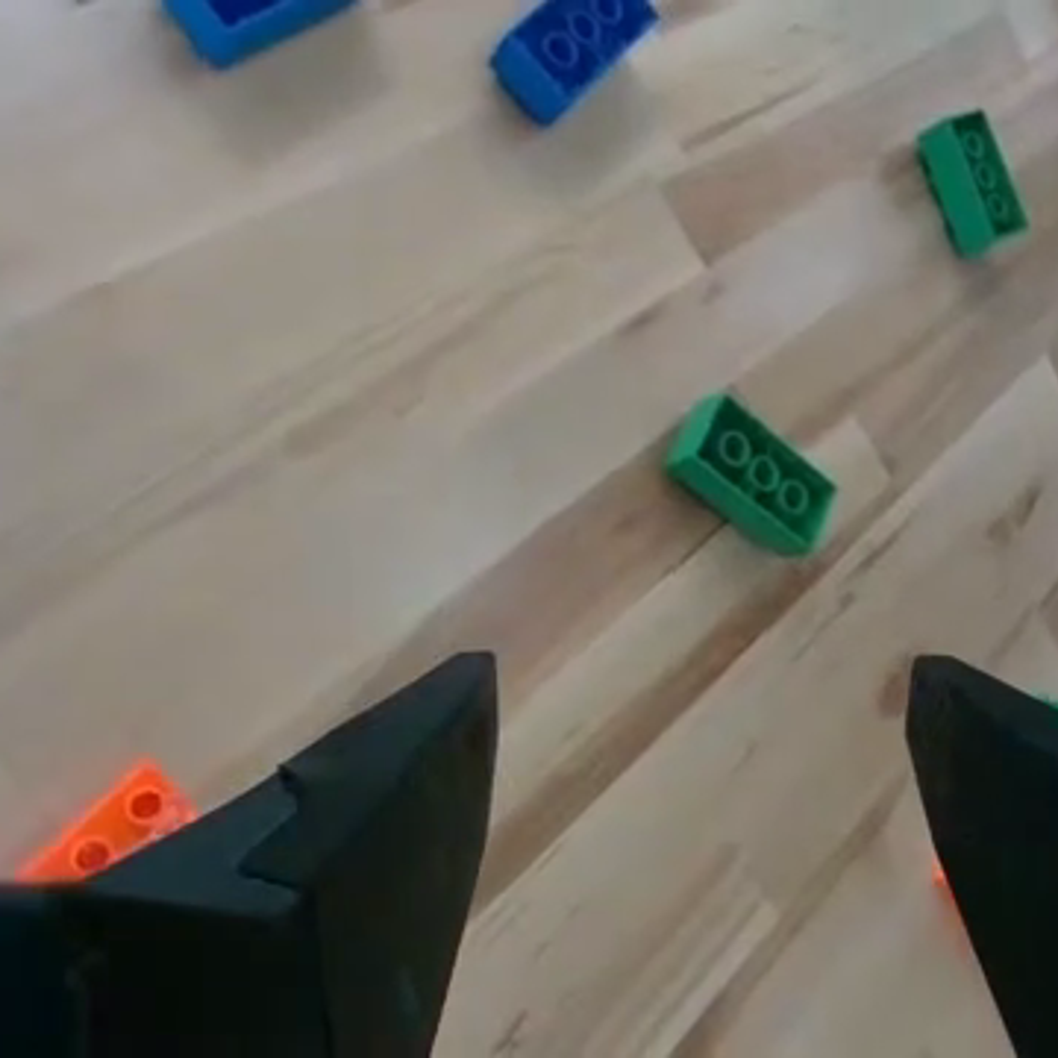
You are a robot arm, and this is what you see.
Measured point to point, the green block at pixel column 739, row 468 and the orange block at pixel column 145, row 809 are 22.7 centimeters apart.
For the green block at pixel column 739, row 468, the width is 3.9 centimeters.
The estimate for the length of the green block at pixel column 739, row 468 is 7.1 centimeters.
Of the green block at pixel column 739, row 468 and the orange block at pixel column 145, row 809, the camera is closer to the orange block.
